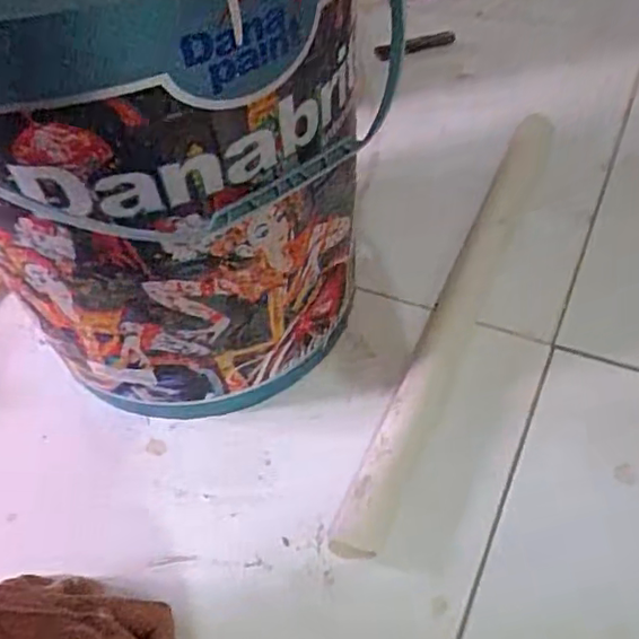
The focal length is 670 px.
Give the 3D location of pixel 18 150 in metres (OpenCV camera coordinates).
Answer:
(-0.137, -0.077, 0.306)

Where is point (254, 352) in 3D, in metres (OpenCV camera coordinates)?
(-0.044, 0.023, 0.459)

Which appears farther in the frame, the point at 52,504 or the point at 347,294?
the point at 347,294

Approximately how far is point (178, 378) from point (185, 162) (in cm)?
18.0

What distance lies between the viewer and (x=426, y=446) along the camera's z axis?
1.501 feet

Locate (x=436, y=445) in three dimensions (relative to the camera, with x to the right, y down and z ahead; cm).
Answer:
(8.0, 8.6, 46.0)

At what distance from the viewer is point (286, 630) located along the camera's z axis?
0.403 m

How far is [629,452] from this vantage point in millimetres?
456

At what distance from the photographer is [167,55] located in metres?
0.283

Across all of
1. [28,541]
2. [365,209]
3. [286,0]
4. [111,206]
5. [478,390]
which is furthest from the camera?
[365,209]

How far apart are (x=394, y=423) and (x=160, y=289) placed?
7.35 inches

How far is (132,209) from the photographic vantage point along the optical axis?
0.337 meters

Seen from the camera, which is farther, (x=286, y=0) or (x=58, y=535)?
(x=58, y=535)

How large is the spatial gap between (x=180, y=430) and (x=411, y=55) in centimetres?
55.8

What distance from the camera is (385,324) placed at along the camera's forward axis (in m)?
0.548

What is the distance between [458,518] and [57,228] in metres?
0.301

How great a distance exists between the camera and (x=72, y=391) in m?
0.534

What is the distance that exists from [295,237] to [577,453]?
0.245 metres

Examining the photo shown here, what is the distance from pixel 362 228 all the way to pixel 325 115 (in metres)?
0.263

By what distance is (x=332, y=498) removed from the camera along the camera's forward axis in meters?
0.449

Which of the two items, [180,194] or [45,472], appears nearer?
[180,194]

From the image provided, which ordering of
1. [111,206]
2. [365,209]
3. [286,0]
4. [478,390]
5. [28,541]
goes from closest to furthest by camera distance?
[286,0]
[111,206]
[28,541]
[478,390]
[365,209]

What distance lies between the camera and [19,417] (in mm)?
524
